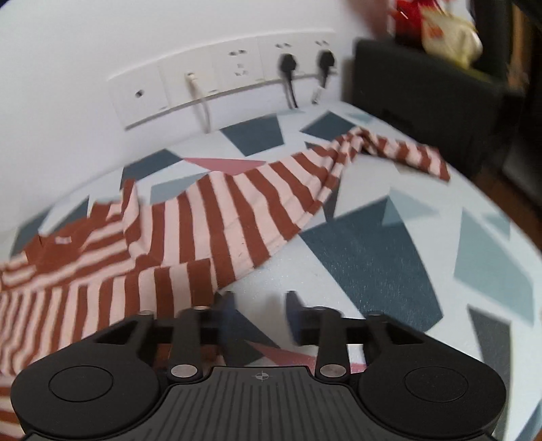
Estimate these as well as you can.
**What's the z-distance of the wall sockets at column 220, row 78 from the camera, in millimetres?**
368mm

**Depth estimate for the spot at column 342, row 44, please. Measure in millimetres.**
389mm

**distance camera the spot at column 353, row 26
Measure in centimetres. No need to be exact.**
37cm

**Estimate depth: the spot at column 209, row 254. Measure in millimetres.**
234mm

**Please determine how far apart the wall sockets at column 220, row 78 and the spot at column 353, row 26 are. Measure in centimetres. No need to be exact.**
31cm

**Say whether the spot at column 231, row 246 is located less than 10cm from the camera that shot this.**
nope

